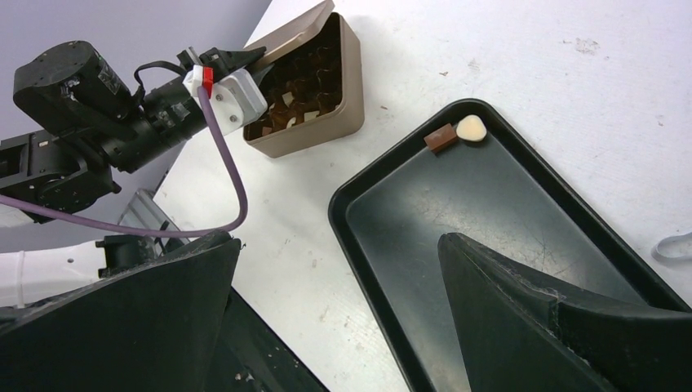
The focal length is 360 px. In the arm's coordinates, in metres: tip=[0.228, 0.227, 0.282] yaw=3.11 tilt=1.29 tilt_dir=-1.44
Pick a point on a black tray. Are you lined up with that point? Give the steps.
Black tray: at (484, 191)
Spot straight below the gripper: (471, 296)
Error right in the picture ≈ 0.029 m
Error up in the picture ≈ 0.113 m
Picture right, in the arm's axes = (cos(yaw), sin(yaw)) = (cos(3.11), sin(3.11)) = (-1.000, 0.032)
Picture up, in the arm's axes = (-sin(yaw), cos(yaw)) = (-0.032, -1.000)
Move = error right * picture right + error up * picture up = 0.029 * (-1.000, 0.032) + 0.113 * (-0.032, -1.000) = (-0.033, -0.112) m
Target = tip + move = (0.228, 0.227) + (-0.033, -0.112) = (0.195, 0.115) m
Distance to move = sqrt((-0.033)^2 + (-0.112)^2) = 0.117 m
Lined up (within 0.02 m)? 0.117 >= 0.02, so no
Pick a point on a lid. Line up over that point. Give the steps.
Lid: at (281, 41)
Spot straight below the gripper: (471, 296)
Error right in the picture ≈ -0.152 m
Error up in the picture ≈ 0.291 m
Picture right, in the arm's axes = (cos(yaw), sin(yaw)) = (cos(3.11), sin(3.11)) = (-1.000, 0.032)
Picture up, in the arm's axes = (-sin(yaw), cos(yaw)) = (-0.032, -1.000)
Move = error right * picture right + error up * picture up = -0.152 * (-1.000, 0.032) + 0.291 * (-0.032, -1.000) = (0.143, -0.296) m
Target = tip + move = (0.228, 0.227) + (0.143, -0.296) = (0.371, -0.069) m
Distance to move = sqrt(0.143^2 + (-0.296)^2) = 0.329 m
Lined up to begin with (within 0.02 m)? 0.329 >= 0.02, so no
